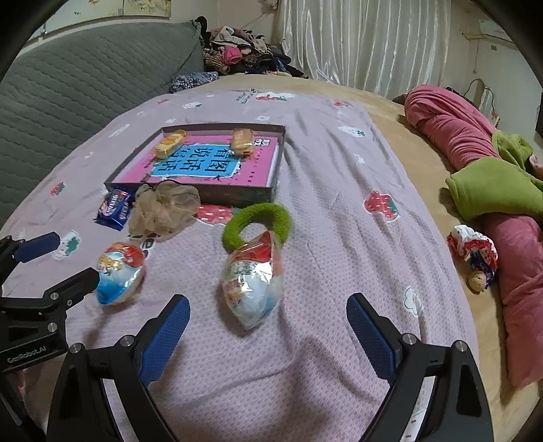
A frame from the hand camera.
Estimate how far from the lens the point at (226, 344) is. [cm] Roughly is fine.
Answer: It's about 16 cm away.
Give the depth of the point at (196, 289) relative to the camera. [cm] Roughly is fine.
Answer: Around 19 cm.
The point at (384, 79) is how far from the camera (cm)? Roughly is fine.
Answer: Estimated at 171 cm.
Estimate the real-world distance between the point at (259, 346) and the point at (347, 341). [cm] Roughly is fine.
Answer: I'd say 8 cm.
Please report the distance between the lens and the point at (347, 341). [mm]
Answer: It's 155 mm away.
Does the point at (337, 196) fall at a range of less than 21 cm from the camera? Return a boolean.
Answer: False
